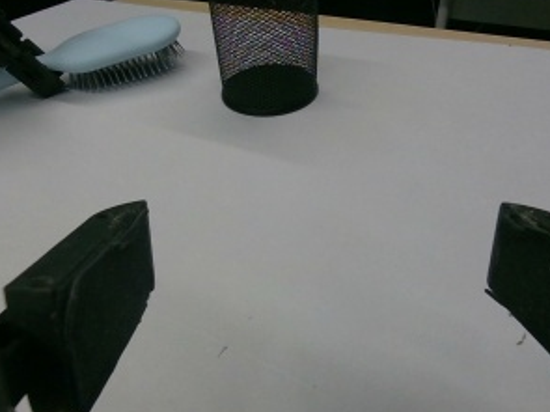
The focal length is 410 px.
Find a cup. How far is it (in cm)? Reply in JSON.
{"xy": [261, 2], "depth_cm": 26.5}
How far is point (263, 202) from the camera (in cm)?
24.8
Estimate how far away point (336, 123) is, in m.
0.309
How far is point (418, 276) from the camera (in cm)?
20.0
